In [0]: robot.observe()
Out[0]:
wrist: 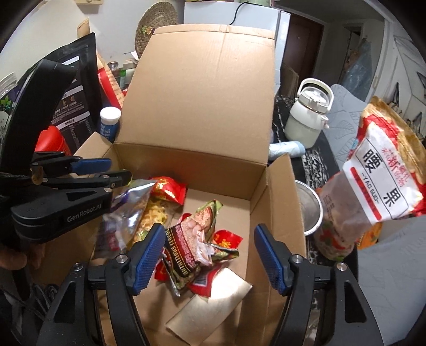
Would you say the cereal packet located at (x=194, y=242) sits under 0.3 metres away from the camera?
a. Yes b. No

a

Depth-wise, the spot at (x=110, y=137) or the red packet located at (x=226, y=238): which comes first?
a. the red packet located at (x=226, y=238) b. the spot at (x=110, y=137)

a

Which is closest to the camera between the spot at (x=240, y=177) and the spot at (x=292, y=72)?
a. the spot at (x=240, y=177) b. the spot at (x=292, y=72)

a

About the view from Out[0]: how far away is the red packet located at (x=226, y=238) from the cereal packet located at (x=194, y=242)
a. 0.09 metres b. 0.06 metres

b

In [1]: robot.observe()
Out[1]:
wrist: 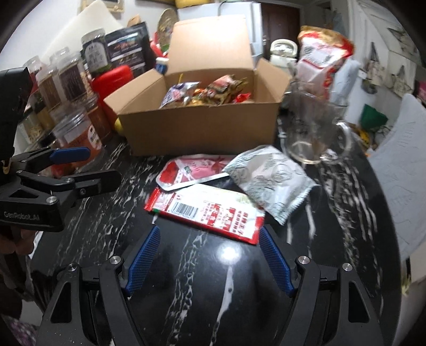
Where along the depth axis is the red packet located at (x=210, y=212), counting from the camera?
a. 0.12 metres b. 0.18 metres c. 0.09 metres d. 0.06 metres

b

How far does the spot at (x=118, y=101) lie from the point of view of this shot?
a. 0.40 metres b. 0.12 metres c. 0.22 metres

c

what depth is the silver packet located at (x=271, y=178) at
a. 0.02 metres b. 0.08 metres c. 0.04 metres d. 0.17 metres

d

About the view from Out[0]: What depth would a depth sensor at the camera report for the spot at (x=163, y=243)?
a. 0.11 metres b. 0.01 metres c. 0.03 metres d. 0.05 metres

a

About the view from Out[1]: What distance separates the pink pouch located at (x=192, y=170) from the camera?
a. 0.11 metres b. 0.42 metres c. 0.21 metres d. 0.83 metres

c

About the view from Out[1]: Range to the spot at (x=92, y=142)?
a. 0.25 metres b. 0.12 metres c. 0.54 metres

a

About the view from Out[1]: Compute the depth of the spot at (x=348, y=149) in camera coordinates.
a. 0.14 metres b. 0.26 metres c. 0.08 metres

a

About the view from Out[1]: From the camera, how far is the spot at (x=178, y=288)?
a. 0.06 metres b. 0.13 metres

b

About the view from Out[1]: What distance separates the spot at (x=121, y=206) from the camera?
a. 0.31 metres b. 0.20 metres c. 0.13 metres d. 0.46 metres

b

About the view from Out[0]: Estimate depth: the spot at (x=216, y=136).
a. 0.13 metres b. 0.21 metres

b

